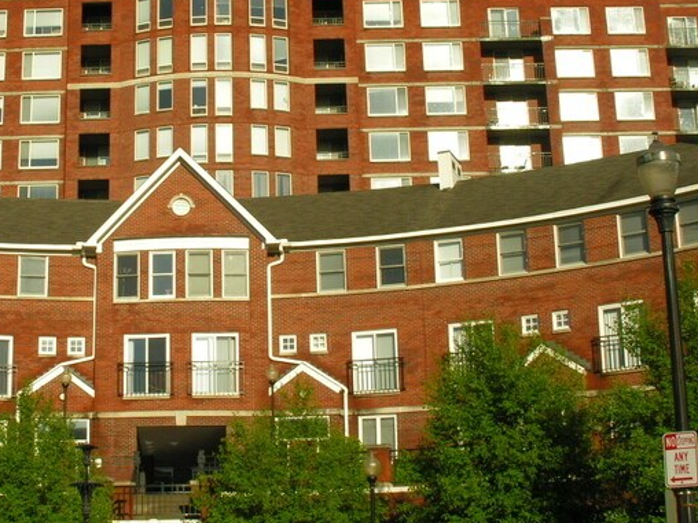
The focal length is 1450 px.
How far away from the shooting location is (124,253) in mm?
55440

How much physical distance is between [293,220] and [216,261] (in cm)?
517

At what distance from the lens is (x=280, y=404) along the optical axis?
169 ft

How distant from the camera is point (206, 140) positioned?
77.8m

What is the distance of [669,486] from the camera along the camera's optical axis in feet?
59.8

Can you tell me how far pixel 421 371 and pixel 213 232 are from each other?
9.41 meters

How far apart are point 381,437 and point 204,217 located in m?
10.7

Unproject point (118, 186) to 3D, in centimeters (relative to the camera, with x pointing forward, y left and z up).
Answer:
(7878, 1257, 413)

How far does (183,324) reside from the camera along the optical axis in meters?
54.3

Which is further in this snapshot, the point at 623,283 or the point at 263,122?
the point at 263,122

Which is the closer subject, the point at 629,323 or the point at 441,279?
the point at 629,323

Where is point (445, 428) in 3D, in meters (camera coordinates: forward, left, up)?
(44.51, -2.91, -5.07)

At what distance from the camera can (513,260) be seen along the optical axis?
179 feet

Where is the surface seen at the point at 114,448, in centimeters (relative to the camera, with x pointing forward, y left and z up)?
(5272, 855, -684)

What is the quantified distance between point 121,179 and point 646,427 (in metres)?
44.5

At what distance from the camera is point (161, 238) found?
54992 millimetres

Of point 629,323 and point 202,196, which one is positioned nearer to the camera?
point 629,323

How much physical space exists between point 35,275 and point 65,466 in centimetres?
1289

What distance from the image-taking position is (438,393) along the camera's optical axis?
45577mm

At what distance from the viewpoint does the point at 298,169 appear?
260 feet

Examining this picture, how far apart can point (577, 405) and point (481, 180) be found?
16.9 metres

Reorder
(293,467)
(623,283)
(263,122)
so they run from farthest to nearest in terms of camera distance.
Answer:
(263,122)
(623,283)
(293,467)

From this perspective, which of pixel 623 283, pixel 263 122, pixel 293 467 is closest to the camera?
pixel 293 467
